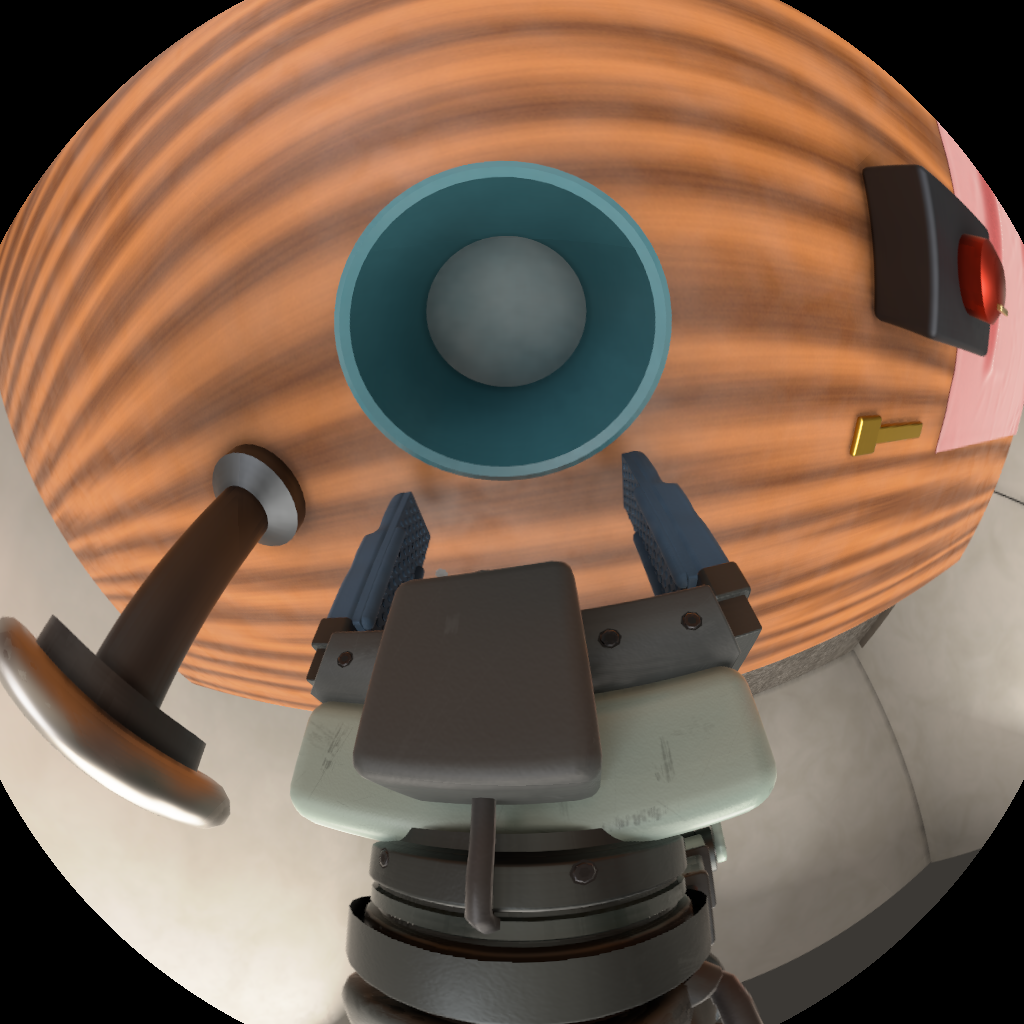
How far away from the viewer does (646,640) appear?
62mm

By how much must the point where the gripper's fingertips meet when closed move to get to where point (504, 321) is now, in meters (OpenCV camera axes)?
(-0.006, -0.069, -0.034)

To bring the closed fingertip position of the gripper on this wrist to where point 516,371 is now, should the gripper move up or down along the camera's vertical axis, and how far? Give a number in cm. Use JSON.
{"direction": "up", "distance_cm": 5.2}

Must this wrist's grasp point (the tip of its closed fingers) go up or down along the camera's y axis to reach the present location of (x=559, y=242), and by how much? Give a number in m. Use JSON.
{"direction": "up", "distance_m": 0.083}

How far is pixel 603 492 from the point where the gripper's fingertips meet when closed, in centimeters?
4.9

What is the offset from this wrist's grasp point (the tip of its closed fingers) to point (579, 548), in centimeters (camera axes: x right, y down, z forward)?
(3.6, 2.8, 4.3)

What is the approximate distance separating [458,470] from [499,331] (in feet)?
0.248

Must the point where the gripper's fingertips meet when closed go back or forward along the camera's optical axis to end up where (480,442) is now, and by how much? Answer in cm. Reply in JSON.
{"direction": "back", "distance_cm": 6.3}

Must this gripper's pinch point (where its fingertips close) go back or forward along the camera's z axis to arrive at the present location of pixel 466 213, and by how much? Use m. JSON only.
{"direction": "back", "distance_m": 0.090}

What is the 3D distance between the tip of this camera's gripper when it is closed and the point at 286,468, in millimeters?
131

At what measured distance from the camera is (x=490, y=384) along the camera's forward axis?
140 millimetres

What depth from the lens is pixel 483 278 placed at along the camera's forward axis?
114 millimetres

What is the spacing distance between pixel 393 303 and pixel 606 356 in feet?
0.217

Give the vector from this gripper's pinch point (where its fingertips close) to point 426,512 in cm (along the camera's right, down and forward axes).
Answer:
(-5.0, 0.7, 2.8)

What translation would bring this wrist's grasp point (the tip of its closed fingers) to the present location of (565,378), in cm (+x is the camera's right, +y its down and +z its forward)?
(1.6, -4.3, -3.6)

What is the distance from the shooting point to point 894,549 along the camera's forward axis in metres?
0.216

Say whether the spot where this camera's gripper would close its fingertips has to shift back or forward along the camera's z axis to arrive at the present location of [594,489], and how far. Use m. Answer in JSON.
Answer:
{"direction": "forward", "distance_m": 0.020}

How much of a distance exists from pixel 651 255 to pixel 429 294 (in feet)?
0.308

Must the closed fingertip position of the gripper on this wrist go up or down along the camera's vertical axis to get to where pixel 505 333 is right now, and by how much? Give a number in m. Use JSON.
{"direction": "up", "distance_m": 0.065}

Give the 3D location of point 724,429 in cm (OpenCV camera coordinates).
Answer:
(11.1, -4.3, 15.5)
